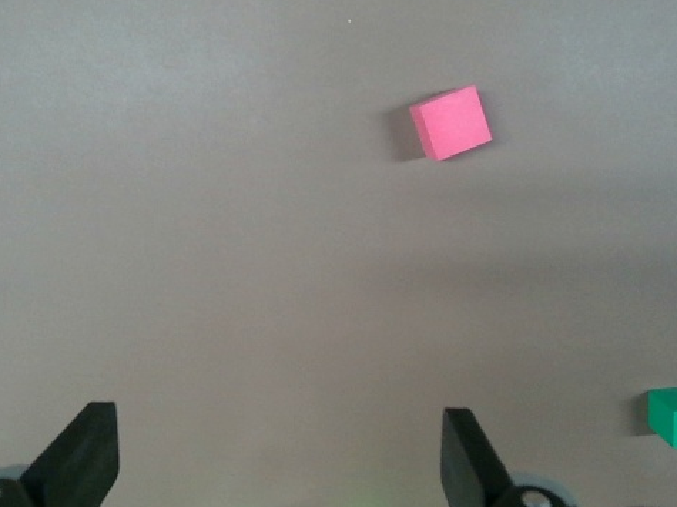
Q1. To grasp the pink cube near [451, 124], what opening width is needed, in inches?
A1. I'd say 2.5 in.

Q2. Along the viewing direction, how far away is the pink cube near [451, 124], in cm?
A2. About 55.6 cm.

